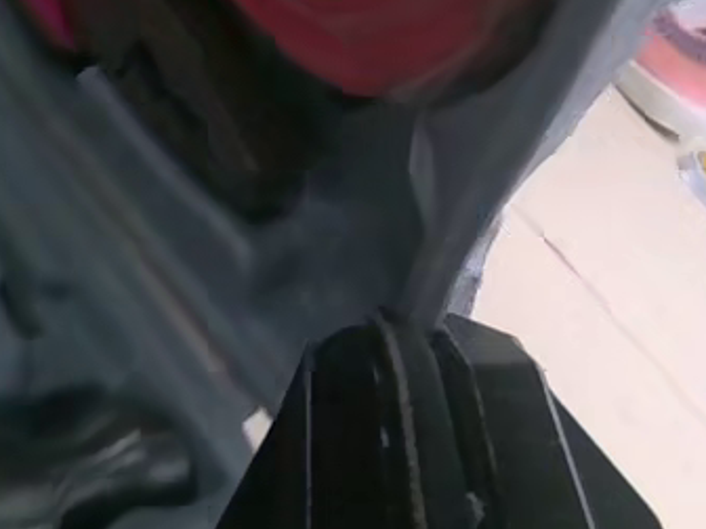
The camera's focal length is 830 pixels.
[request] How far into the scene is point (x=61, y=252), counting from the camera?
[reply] approximately 12.9 centimeters
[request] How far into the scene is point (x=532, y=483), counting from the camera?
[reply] approximately 6.2 centimeters
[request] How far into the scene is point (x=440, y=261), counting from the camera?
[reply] approximately 9.3 centimeters
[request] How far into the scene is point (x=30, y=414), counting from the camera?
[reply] approximately 11.3 centimeters
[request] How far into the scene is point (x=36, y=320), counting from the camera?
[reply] approximately 12.4 centimeters
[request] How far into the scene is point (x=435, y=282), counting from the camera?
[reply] approximately 9.4 centimeters
